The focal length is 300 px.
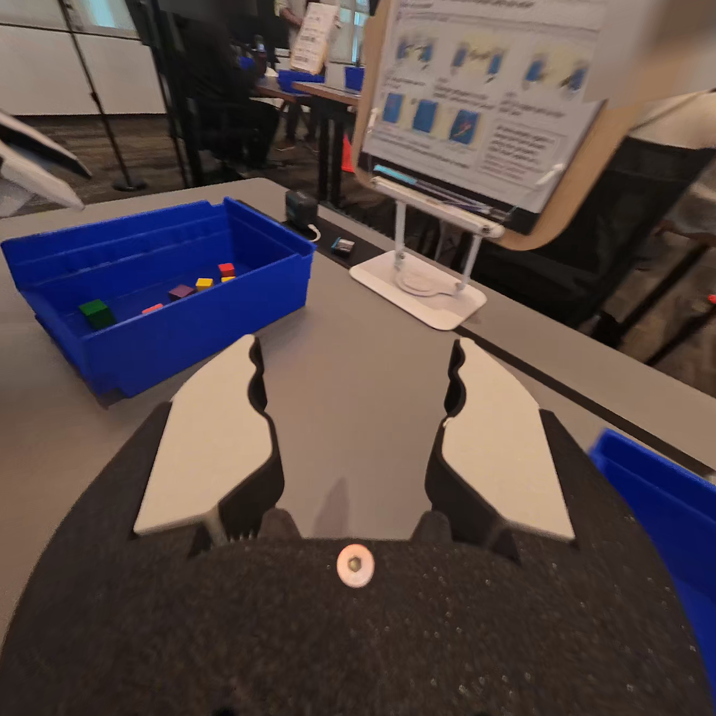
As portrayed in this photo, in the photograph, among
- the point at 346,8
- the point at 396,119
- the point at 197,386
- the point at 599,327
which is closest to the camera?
the point at 197,386

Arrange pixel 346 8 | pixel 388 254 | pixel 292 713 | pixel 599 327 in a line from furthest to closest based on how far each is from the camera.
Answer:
pixel 346 8 → pixel 599 327 → pixel 388 254 → pixel 292 713

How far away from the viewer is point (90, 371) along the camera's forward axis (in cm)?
27.1

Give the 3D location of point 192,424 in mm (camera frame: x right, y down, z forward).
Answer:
(-44, 18, 79)

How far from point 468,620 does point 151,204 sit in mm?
863

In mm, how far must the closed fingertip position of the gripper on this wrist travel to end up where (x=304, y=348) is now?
284

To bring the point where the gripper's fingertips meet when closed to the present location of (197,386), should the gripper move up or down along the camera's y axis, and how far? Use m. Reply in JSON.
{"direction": "down", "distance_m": 0.018}

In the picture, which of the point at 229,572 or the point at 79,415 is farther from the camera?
the point at 79,415

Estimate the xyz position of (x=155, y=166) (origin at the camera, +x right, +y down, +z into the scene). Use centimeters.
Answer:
(-197.5, -187.0, 292.8)

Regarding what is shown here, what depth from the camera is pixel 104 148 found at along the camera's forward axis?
311.5 cm

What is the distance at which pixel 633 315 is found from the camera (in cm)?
157.0

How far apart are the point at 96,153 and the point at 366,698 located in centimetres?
445.8

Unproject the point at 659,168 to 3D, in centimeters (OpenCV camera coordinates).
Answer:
(75.7, -47.6, 75.5)

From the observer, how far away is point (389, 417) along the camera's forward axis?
0.356 meters

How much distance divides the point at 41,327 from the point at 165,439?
0.475 m

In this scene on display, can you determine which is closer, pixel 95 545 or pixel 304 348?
pixel 95 545

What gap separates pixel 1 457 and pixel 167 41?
1344 mm

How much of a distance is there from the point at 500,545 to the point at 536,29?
1.528 feet

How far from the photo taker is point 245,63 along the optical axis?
6.290 feet

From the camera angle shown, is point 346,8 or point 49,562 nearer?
point 49,562

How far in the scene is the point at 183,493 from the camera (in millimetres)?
63

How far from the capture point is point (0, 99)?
314.2 cm

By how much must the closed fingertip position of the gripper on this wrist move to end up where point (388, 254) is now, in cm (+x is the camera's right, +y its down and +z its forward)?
(6.5, -20.7, 48.8)

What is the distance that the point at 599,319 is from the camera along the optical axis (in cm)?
170.9

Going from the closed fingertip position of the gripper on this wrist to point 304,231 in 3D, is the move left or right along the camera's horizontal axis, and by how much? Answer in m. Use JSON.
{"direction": "left", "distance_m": 0.117}

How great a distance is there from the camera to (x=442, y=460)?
0.071 metres

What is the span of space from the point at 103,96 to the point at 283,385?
5449 millimetres
